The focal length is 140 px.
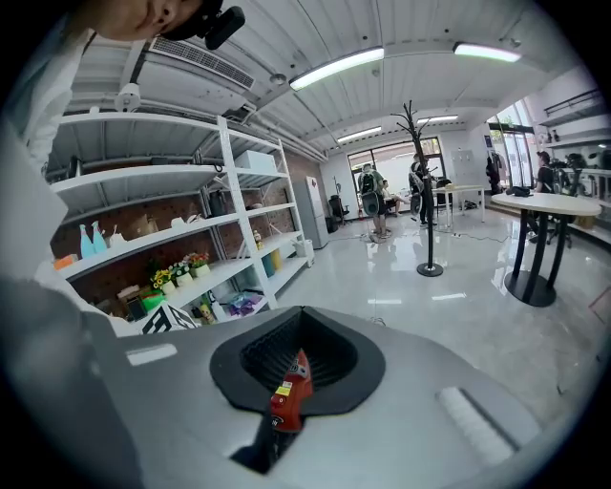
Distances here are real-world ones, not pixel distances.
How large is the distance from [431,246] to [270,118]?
3.32 m

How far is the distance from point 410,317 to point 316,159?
16.277ft

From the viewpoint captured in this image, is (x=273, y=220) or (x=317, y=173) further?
(x=317, y=173)

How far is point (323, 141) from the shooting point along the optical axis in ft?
12.70

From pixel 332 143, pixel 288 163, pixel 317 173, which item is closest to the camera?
pixel 288 163

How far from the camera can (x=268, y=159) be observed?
1.59m

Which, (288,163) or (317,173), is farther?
(317,173)

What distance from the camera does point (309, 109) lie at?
2219mm

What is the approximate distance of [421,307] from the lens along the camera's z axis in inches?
34.03

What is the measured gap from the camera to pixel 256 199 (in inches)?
84.01

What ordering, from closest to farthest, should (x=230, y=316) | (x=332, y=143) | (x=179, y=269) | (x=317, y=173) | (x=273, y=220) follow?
1. (x=179, y=269)
2. (x=230, y=316)
3. (x=273, y=220)
4. (x=332, y=143)
5. (x=317, y=173)

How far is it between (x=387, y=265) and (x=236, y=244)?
1.93 metres

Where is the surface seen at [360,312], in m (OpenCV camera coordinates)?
(0.449, 0.558, 1.042)

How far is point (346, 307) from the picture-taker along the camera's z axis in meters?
1.15

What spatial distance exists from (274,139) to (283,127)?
2.106 ft

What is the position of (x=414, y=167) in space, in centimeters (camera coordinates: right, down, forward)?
(225.3, -152.9, 232.0)

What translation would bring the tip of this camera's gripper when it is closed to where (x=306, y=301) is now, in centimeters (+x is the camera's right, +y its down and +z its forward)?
(3.6, 52.9, 126.8)

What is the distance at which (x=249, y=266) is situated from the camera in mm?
1525

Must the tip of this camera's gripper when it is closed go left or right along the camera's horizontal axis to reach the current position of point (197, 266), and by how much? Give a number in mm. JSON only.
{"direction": "left", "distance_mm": 843}

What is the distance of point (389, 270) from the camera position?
4.882 ft

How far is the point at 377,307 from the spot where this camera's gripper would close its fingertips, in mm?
1206

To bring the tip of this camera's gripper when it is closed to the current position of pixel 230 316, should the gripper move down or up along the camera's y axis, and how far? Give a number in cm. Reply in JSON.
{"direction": "down", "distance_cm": 58.0}

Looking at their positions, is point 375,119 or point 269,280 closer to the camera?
point 269,280

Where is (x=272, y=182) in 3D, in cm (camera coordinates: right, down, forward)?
(-59.5, -113.5, 258.9)

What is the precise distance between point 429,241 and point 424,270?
0.31m

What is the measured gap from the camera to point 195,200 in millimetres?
1322

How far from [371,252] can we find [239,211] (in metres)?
1.91
